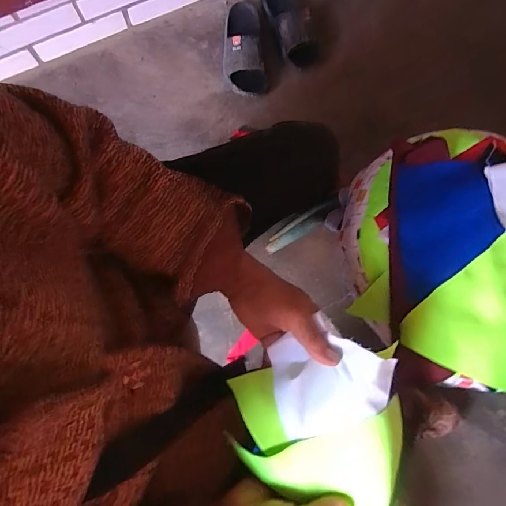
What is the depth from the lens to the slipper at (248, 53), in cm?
91.6
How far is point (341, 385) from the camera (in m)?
0.32
